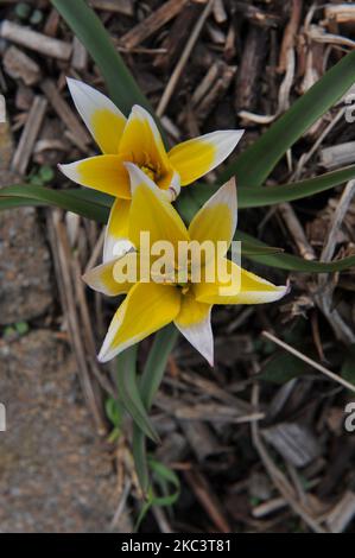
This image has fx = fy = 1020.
Input: What's the minimum gripper opening that fits around the twig @ (279, 475)?
Output: Around 4 millimeters
Input: How long does the wood chip @ (251, 70) measure from end to end?
Output: Around 27 millimeters
Input: Give your best guess for how wide the yellow and white tulip flower @ (169, 283) is.
Output: Around 60 millimeters
Input: I'm curious how wide the wood chip @ (251, 70) is.
Output: Around 8 millimeters
Input: If you measured the twig @ (279, 475) with a tape, what would you get along its longest side?
Output: Around 60 millimeters
